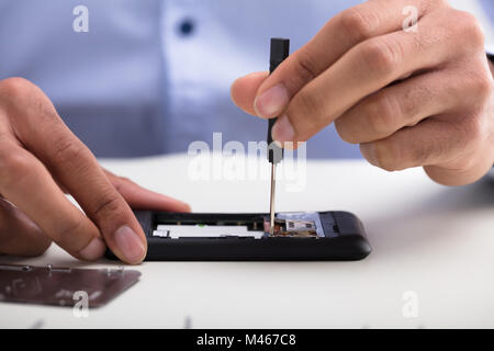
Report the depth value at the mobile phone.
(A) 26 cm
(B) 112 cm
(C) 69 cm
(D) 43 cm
D
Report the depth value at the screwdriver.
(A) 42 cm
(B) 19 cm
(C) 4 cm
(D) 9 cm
A
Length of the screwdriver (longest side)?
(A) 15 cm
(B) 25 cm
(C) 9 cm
C
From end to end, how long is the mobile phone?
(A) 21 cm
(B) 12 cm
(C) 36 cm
B
